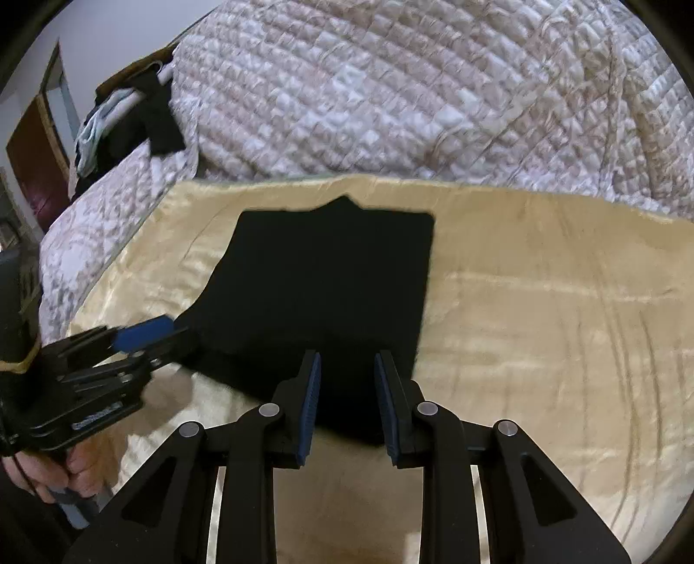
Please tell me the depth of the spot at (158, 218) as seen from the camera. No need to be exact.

The z-distance from the camera to the spot at (158, 218) is 39 cm.

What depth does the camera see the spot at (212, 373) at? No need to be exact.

The range from the camera to the spot at (212, 373) is 18 cm.

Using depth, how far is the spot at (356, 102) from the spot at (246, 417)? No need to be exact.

The segment joining the spot at (356, 102) and the spot at (246, 417) has a length of 42 cm.

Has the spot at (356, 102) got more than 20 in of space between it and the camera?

no

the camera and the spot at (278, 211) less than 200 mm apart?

no

